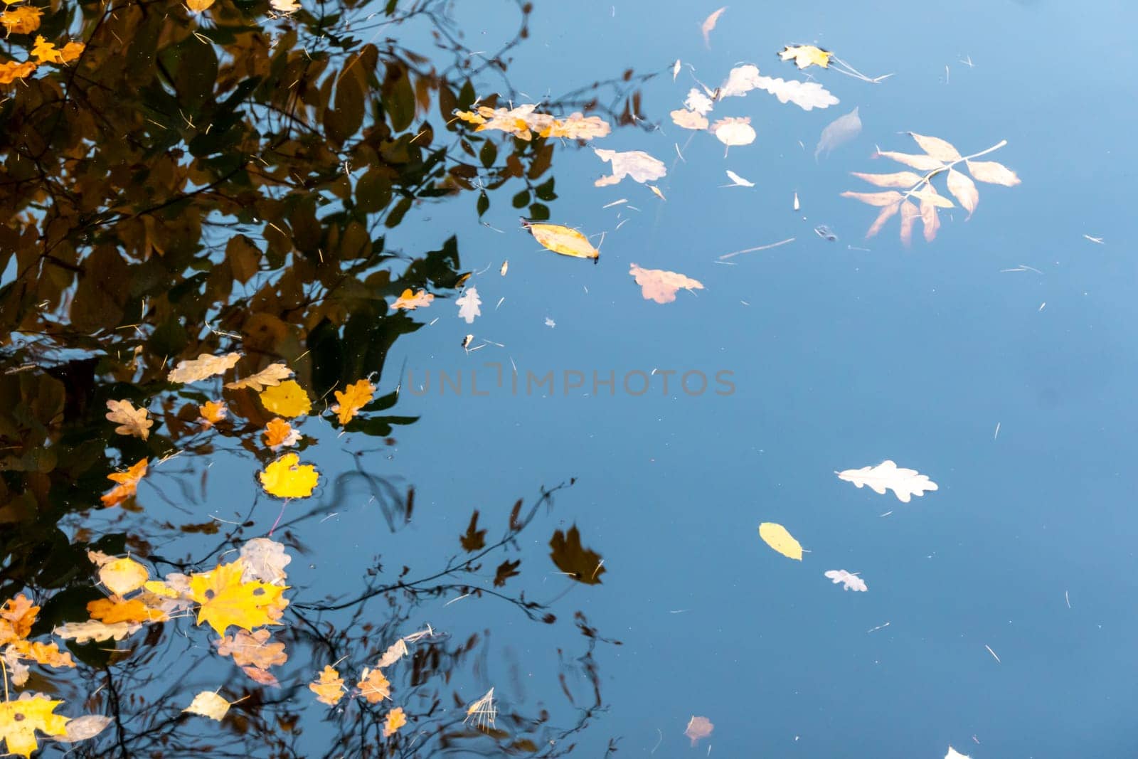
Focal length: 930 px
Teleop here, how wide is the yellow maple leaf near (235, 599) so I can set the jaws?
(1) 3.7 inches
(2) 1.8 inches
1
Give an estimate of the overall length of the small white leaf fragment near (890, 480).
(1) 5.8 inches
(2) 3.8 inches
2
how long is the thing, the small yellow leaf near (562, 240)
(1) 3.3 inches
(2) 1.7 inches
1
